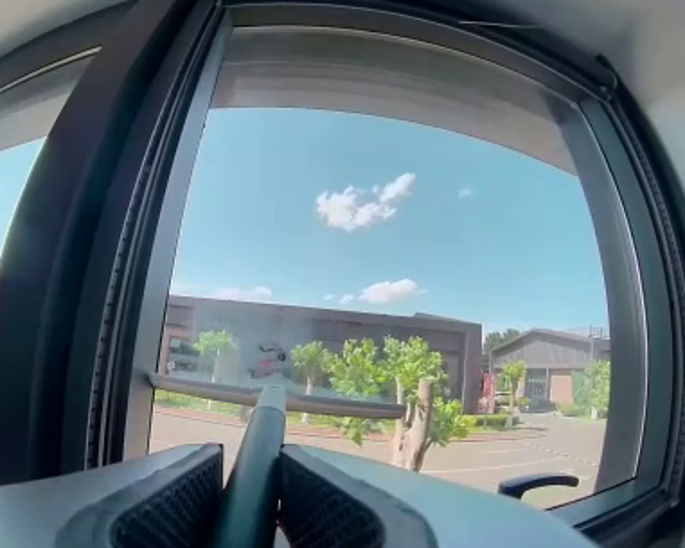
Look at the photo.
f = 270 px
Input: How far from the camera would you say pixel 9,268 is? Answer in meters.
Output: Roughly 0.116 meters
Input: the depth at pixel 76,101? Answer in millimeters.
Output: Roughly 177 millimeters
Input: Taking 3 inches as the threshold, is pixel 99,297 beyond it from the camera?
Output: Yes
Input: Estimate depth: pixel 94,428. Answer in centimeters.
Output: Roughly 13.0 centimeters
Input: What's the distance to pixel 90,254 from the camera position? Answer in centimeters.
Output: Roughly 16.1 centimeters
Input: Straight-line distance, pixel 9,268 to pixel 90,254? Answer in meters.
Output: Roughly 0.079 meters
